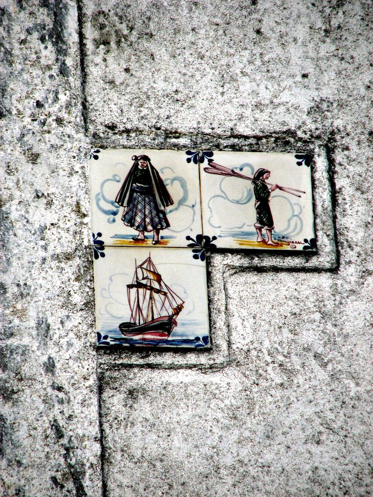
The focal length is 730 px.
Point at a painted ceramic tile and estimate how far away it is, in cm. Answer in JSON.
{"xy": [150, 297], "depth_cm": 91.5}
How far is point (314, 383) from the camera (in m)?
0.916
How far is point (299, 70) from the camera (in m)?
0.980
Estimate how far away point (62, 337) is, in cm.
89.1
